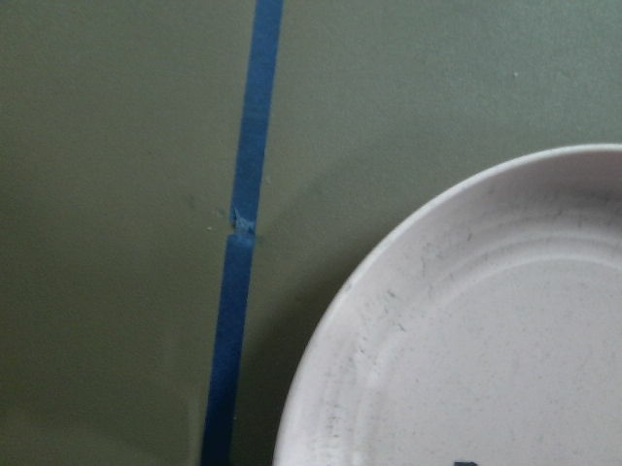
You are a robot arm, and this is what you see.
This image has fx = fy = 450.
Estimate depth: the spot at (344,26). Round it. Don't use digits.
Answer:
seventeen centimetres
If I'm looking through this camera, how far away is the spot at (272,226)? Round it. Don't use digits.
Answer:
seventeen centimetres
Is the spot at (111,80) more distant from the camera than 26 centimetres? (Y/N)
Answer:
N
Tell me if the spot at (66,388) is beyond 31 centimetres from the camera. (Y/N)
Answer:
N
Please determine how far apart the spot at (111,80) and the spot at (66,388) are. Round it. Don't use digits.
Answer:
eleven centimetres
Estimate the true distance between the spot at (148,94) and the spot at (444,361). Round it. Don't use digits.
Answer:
fourteen centimetres
